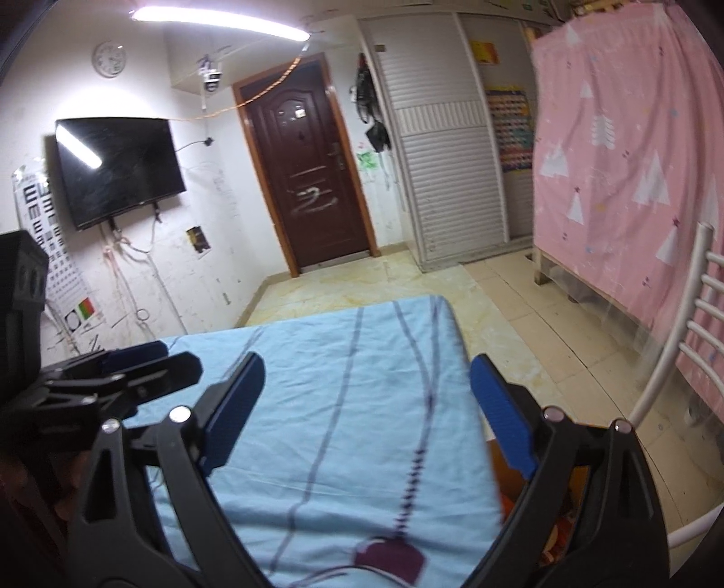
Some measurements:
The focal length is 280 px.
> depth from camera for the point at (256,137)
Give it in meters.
It's 2.177 meters away.
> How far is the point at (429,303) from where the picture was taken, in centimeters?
It's roughly 35.0 centimeters from the lens.
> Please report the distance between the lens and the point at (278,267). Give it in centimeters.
Roughly 270.5 centimeters.
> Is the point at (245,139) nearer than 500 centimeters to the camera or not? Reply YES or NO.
YES
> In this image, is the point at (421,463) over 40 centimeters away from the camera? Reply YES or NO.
NO
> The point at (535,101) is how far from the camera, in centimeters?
It's roughly 155.3 centimeters from the lens.
